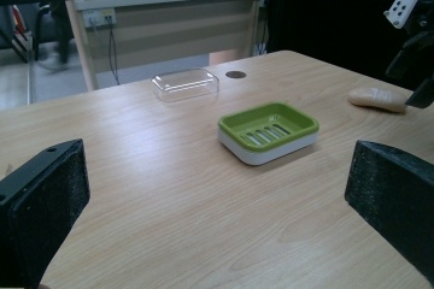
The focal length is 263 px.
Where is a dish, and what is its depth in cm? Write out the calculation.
Location: (269, 129)
Edges: (225, 145), (314, 118)
Size in the image = √((314 − 225)² + (145 − 118)²) = 93 px
True size ≈ 13.4 cm
Distance from the camera = focal length × true size / size in the image = 263 × 13.4 / 93 = 37.9 cm
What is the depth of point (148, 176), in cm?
34.6
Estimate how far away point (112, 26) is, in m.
1.47
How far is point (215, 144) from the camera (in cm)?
39.7
